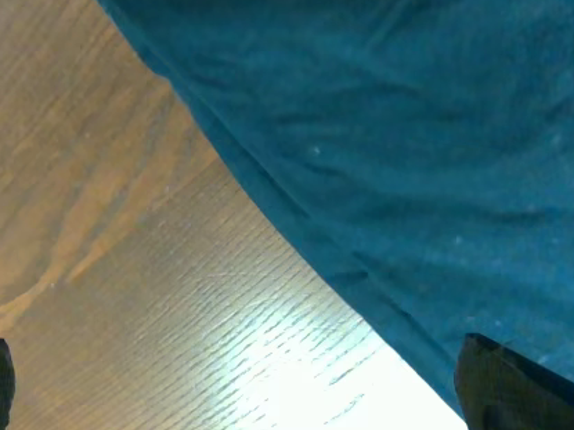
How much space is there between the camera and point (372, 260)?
0.25 meters

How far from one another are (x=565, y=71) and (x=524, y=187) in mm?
57

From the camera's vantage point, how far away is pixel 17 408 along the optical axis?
0.959 ft

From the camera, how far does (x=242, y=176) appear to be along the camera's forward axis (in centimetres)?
24.6

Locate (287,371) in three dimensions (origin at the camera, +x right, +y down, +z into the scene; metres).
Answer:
(-0.001, 0.093, 0.271)

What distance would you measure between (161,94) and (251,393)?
186 mm

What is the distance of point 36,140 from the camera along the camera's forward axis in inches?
10.05

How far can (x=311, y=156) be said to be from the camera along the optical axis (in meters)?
0.24

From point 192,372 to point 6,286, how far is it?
0.14 meters

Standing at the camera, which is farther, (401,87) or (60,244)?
(60,244)

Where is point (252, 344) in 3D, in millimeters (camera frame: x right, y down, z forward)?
(-21, 78, 270)

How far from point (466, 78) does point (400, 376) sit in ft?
0.54

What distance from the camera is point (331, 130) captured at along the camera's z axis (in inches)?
9.40

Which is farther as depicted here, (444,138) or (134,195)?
(134,195)

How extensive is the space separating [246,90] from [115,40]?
0.267 ft

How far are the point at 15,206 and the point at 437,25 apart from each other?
26.2cm

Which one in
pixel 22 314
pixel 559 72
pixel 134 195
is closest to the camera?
pixel 559 72

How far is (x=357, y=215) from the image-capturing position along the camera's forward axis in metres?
0.24

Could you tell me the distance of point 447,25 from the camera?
0.23 m

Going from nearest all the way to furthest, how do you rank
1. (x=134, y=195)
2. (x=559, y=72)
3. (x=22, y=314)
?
(x=559, y=72), (x=134, y=195), (x=22, y=314)

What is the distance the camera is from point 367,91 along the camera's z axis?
0.771 feet

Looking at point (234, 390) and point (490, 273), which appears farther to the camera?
point (234, 390)

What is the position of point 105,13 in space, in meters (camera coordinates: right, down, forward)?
(-0.101, -0.113, 0.239)
